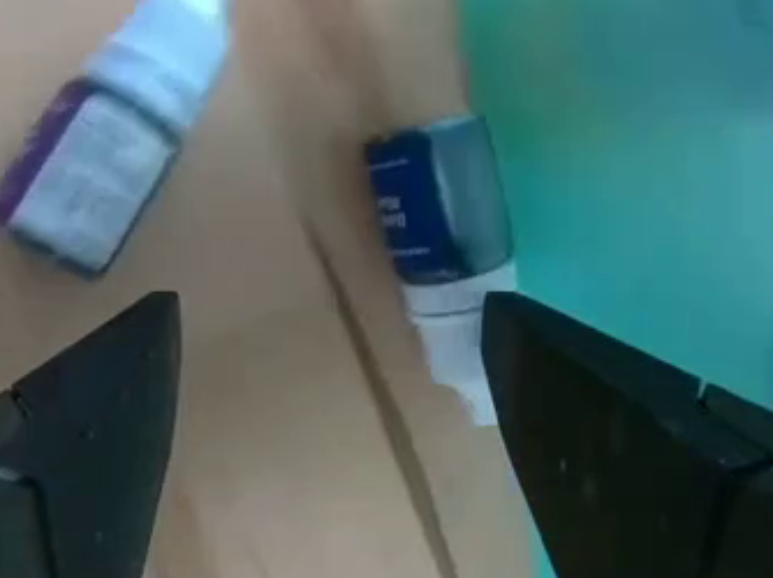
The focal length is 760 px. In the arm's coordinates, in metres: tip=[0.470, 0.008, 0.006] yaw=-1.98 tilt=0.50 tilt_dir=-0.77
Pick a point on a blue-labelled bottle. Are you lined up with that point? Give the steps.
Blue-labelled bottle: at (433, 243)
Going straight down, the gripper lands at: (328, 328)
Error right in the picture ≈ 0.013 m
Error up in the picture ≈ 0.013 m
Picture right, in the arm's axes = (cos(yaw), sin(yaw)) = (cos(-1.98), sin(-1.98)) = (-0.398, -0.917)
Picture up, in the arm's axes = (-sin(yaw), cos(yaw)) = (0.917, -0.398)
Move = error right × picture right + error up × picture up = 0.013 × (-0.398, -0.917) + 0.013 × (0.917, -0.398) = (0.007, -0.017) m
Goal = tip + move = (0.470, 0.008) + (0.007, -0.017) = (0.477, -0.009) m
Length of the move = √(0.007² + (-0.017)²) = 0.018 m
Lined up (within 0.02 m)? 0.018 < 0.02, so yes
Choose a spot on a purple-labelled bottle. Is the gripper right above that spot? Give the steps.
Purple-labelled bottle: at (102, 121)
Going straight down, the gripper lands at: (328, 328)
Error right in the picture ≈ -0.036 m
Error up in the picture ≈ 0.029 m
Picture right, in the arm's axes = (cos(yaw), sin(yaw)) = (cos(-1.98), sin(-1.98)) = (-0.398, -0.917)
Picture up, in the arm's axes = (-sin(yaw), cos(yaw)) = (0.917, -0.398)
Move = error right × picture right + error up × picture up = -0.036 × (-0.398, -0.917) + 0.029 × (0.917, -0.398) = (0.041, 0.021) m
Goal = tip + move = (0.470, 0.008) + (0.041, 0.021) = (0.511, 0.029) m
Length of the move = √(0.041² + 0.021²) = 0.046 m
Lined up (within 0.02 m)? 0.046 ≥ 0.02, so no
